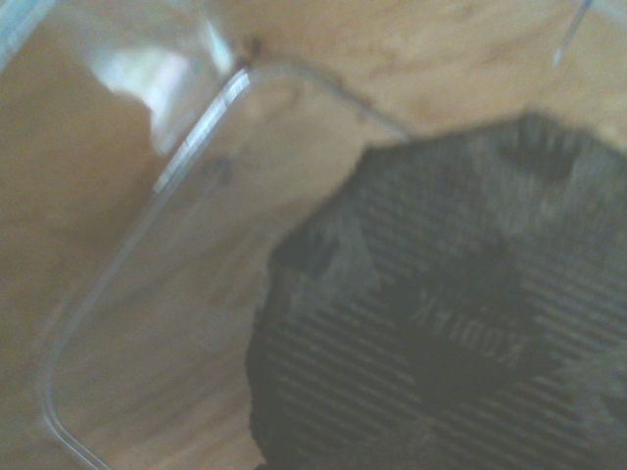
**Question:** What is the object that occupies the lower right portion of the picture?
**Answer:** A dark, ribbed, many-sided object

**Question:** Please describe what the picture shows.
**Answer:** The picture shows a blurred close view of a dark, ribbed object with raised lettering and a clear plastic item with rounded edges against a wood-grained surface.

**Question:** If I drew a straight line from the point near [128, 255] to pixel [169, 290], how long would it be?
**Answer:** Roughly 0.022m

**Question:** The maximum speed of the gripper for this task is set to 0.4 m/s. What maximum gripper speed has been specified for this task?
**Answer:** 0.4 m/s

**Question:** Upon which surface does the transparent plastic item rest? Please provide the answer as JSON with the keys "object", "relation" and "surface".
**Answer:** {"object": "transparent plastic item", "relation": "on", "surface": "wood-grained surface"}

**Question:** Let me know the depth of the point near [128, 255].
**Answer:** Roughly 0.238m

